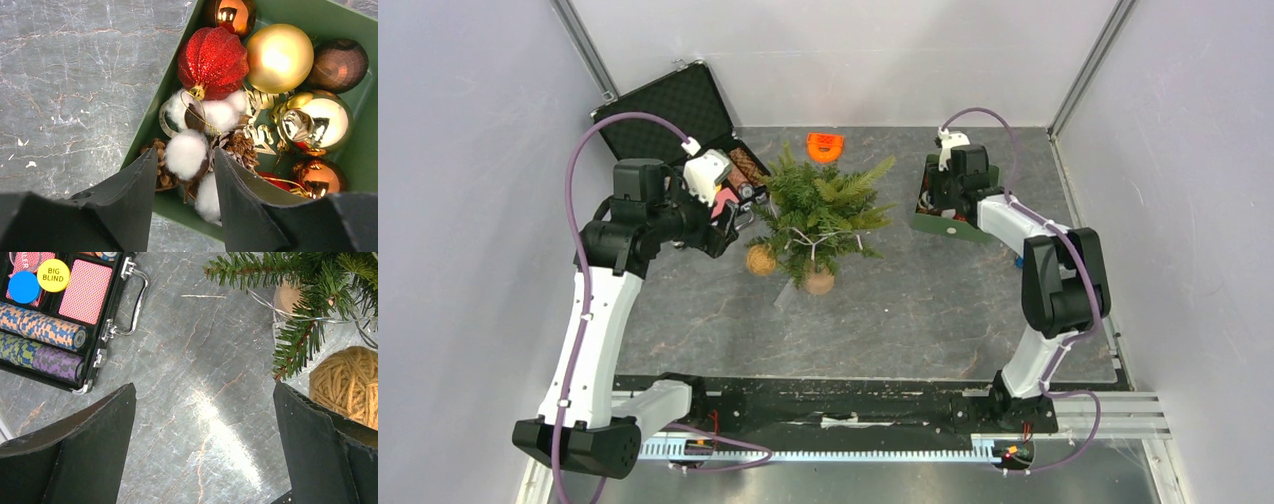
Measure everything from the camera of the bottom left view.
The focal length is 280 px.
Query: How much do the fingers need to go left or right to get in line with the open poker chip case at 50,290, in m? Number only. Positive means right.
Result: -0.239
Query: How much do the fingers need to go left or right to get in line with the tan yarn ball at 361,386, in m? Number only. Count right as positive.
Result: 0.083
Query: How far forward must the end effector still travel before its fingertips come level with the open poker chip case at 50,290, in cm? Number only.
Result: 26.1
